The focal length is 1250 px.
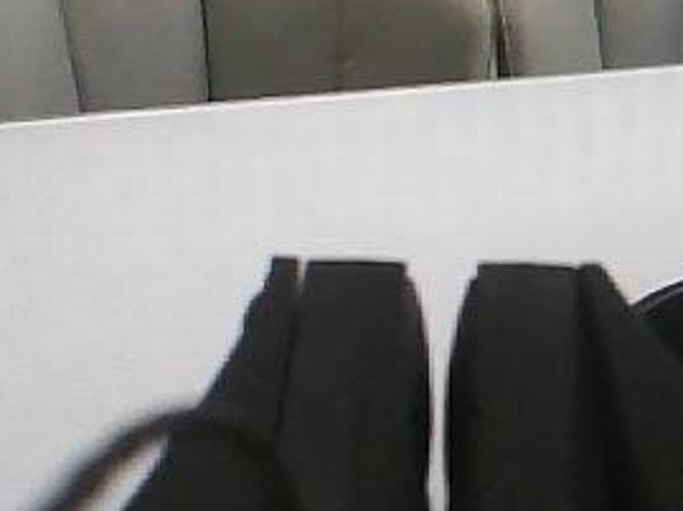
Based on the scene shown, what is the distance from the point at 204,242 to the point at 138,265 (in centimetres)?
3.9

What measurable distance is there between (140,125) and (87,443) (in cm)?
33.5

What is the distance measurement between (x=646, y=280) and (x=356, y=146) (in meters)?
0.234

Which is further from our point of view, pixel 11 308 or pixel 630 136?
pixel 630 136

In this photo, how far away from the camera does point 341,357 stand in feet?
0.317

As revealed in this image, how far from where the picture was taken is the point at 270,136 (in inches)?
32.56

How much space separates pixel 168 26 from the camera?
3.571ft

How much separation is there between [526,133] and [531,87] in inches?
3.16

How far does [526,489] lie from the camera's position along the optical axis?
0.287 ft

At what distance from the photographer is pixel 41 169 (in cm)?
79.4

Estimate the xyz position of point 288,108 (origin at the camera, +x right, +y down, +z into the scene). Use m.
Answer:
(-0.038, -0.102, 0.869)

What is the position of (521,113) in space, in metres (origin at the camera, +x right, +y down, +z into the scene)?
(0.123, -0.096, 0.846)

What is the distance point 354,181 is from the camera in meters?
0.764

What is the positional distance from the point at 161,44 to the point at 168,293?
0.478m

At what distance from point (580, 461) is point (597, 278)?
0.022m

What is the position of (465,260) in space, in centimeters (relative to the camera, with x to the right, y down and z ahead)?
(6.7, 0.3, 67.7)

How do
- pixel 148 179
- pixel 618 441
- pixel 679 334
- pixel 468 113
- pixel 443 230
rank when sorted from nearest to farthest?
1. pixel 618 441
2. pixel 679 334
3. pixel 443 230
4. pixel 148 179
5. pixel 468 113

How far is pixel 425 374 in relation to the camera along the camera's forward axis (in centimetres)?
9.8

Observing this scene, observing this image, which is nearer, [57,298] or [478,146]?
[57,298]

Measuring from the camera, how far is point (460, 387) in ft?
0.322

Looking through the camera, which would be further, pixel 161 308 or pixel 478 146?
pixel 478 146

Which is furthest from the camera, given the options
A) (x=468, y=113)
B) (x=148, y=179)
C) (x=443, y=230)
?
(x=468, y=113)

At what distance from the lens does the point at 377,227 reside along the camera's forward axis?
712 millimetres
